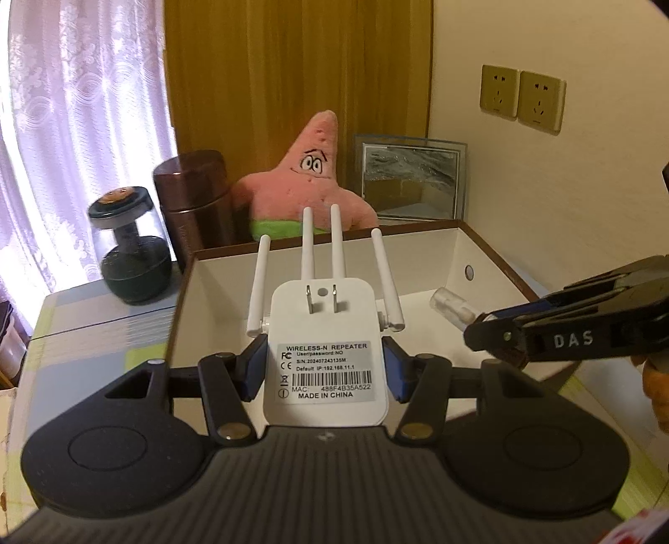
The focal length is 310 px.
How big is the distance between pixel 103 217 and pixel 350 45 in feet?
1.585

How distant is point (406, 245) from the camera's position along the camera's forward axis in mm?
385

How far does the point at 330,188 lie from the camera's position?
0.465m

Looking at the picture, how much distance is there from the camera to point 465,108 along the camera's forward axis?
1.644ft

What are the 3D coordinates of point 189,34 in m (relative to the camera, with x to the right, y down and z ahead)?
(-0.206, -0.349, 0.336)

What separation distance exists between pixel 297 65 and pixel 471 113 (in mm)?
327

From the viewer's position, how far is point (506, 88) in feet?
1.301

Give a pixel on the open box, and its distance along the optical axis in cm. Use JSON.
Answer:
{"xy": [480, 247], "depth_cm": 34.5}

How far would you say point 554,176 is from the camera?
14.80 inches

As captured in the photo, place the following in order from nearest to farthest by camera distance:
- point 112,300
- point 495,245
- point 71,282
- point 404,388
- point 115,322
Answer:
point 404,388 < point 115,322 < point 112,300 < point 495,245 < point 71,282

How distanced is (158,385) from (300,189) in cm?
39.5

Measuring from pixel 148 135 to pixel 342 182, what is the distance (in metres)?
0.995

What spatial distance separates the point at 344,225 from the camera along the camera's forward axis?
48.0 centimetres

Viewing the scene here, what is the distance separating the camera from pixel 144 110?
3.295 feet

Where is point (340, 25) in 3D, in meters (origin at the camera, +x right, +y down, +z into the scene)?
(0.022, -0.415, 0.418)

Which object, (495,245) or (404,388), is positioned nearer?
(404,388)

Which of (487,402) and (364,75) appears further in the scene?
(364,75)

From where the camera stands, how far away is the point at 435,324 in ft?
1.292
